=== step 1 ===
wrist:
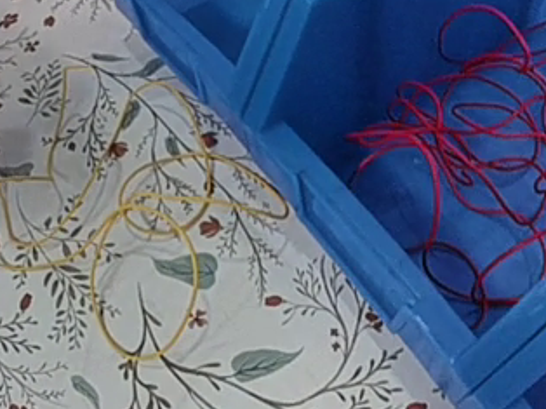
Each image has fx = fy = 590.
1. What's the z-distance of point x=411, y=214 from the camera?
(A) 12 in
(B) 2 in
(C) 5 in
(A) 12 in
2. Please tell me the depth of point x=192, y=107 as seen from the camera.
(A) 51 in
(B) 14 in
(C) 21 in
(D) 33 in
(B) 14 in
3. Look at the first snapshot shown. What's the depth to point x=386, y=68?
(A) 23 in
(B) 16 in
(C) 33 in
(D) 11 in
(D) 11 in
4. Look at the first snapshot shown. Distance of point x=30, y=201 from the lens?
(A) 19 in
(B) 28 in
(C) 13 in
(C) 13 in
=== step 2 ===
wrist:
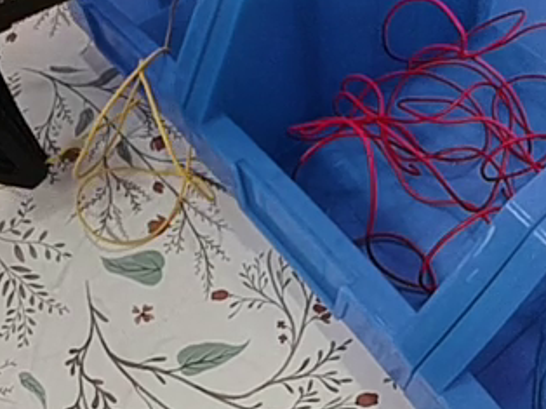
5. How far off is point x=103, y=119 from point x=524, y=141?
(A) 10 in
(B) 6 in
(A) 10 in
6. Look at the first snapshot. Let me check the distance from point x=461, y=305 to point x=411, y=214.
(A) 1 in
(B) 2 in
(B) 2 in
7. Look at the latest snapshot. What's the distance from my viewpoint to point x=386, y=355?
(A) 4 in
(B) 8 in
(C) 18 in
(B) 8 in
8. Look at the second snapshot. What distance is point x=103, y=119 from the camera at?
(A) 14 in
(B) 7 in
(A) 14 in
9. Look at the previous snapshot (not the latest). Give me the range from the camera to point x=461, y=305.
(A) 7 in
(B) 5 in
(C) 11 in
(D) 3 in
(C) 11 in
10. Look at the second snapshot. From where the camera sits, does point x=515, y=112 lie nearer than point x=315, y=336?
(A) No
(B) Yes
(A) No
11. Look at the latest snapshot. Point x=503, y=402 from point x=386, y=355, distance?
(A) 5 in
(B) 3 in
(B) 3 in
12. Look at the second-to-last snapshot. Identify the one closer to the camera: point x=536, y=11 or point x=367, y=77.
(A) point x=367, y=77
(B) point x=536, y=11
(A) point x=367, y=77
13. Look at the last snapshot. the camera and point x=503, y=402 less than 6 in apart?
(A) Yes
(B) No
(B) No
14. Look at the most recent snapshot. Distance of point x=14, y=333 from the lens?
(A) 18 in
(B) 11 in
(B) 11 in
